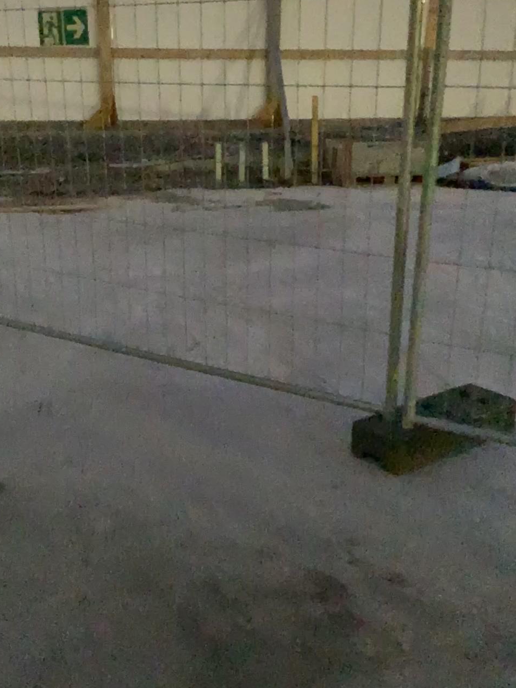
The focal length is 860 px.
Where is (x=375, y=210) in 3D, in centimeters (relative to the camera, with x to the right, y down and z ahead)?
(42, -48, 311)

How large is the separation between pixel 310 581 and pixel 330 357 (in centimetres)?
111

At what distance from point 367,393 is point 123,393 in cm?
110

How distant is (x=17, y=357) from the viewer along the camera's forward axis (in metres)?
4.22

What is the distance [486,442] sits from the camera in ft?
11.2

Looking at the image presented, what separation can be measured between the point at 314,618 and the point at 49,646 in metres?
0.70

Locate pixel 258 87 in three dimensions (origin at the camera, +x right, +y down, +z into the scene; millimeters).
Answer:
(-2, -954, 3215)

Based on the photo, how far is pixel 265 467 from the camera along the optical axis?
3.18 m

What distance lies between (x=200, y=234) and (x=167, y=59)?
706mm

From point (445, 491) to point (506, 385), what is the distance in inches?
43.2

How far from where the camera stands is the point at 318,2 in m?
2.99

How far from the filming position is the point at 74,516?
9.20 ft

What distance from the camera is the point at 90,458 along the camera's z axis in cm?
321

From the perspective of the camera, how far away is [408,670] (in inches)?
85.0

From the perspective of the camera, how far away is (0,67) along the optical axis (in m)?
3.91

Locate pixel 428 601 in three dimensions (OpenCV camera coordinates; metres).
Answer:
(0.48, 0.72, 2.43)

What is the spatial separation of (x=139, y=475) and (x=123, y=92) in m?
1.59

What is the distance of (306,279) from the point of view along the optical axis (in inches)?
132
